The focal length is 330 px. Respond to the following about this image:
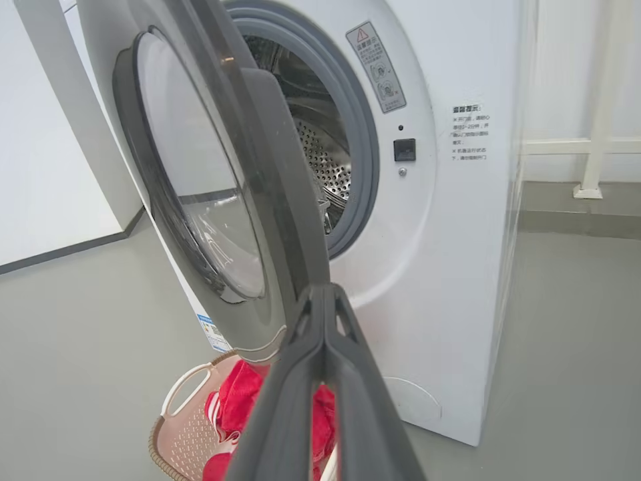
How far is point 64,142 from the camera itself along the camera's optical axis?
1.146 m

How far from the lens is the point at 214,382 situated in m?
0.535

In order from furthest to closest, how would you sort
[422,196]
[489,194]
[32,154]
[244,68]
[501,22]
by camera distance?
[32,154], [422,196], [489,194], [501,22], [244,68]

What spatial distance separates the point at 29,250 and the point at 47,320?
0.460 m

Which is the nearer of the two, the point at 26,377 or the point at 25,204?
the point at 26,377

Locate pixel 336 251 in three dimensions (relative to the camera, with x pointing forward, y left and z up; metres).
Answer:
(0.422, -0.021, -0.014)

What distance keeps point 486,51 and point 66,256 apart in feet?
6.084

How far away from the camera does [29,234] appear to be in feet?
4.077

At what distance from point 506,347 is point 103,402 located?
32.09 inches

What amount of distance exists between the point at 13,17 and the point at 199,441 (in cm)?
137.3

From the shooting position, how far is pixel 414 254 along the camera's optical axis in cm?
35.0

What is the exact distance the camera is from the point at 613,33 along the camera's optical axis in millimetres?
680

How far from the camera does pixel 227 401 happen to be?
17.27 inches

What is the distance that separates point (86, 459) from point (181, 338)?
0.989 feet

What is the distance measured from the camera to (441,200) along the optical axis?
30.5 cm

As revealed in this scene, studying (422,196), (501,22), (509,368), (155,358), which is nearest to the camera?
(501,22)

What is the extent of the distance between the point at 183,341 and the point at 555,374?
2.537 ft

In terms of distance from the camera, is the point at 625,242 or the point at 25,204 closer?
the point at 625,242

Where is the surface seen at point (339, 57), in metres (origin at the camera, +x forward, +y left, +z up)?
(0.307, -0.018, 0.173)

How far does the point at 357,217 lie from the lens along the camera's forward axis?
1.247ft

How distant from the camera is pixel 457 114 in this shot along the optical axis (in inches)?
10.41

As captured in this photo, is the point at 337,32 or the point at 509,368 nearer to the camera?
the point at 337,32

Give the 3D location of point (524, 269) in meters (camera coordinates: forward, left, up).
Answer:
(0.785, -0.489, -0.070)
